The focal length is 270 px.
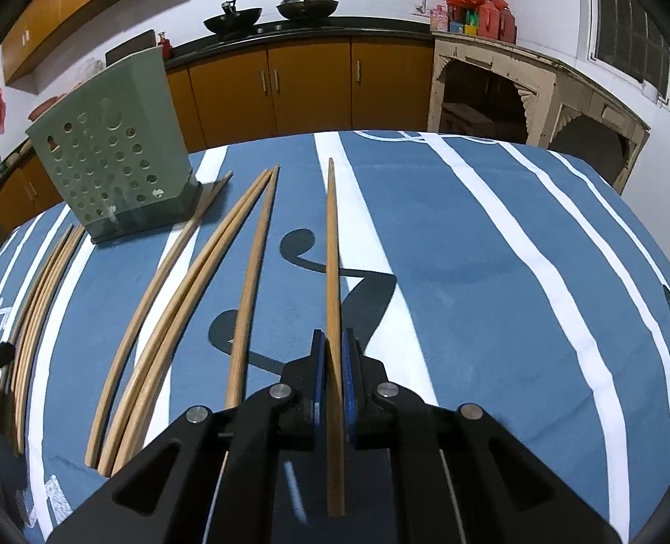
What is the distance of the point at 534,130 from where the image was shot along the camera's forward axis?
528 millimetres

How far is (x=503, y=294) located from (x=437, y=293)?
47mm

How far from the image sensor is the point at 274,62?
92.4cm

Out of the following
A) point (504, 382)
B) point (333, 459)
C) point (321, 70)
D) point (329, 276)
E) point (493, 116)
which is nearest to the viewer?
point (333, 459)

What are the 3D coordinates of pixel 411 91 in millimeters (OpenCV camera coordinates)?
(389, -909, 1102)

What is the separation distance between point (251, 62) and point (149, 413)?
1322mm

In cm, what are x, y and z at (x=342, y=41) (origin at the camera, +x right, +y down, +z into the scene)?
(3.4, -103.0, 88.2)

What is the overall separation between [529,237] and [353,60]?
1.23 metres

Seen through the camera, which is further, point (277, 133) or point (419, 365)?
point (277, 133)

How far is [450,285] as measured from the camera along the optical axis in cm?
15.4

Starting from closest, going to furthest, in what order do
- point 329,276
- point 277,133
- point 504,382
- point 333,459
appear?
point 333,459 → point 504,382 → point 329,276 → point 277,133

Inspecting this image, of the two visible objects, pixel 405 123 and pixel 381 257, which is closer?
pixel 381 257

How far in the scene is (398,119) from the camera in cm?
123.8

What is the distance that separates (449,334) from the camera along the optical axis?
133 millimetres

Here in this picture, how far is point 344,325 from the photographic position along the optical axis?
0.14m

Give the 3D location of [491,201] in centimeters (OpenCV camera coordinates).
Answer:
(14.2, -6.4, 21.1)

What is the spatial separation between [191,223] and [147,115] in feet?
0.30

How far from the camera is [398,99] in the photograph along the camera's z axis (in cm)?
113.9

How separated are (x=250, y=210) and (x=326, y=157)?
0.333 feet

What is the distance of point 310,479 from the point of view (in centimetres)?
9.0

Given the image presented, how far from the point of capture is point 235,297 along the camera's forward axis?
15.1 centimetres

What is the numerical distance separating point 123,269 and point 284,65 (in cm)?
121.5

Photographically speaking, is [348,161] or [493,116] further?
[493,116]
